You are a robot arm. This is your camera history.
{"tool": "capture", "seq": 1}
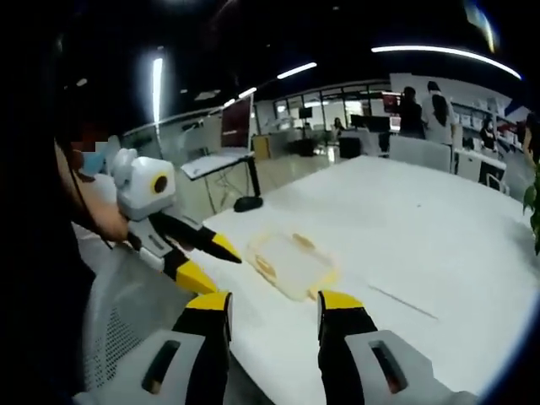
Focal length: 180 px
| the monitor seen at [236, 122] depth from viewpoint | 716 millimeters |
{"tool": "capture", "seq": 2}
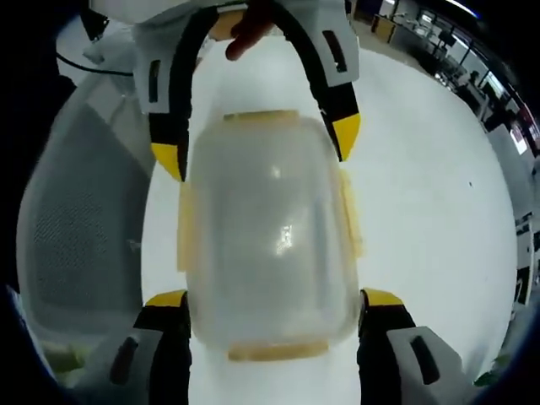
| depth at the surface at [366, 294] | 89 millimeters |
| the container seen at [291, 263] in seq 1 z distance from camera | 332 millimeters |
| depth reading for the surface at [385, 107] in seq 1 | 2283 millimeters |
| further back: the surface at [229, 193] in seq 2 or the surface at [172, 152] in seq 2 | the surface at [229, 193] in seq 2 |
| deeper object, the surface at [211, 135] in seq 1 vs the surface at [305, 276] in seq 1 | the surface at [211, 135] in seq 1 |
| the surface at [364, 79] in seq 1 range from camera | 3678 millimeters |
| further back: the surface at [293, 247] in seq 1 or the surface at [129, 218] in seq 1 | the surface at [293, 247] in seq 1 |
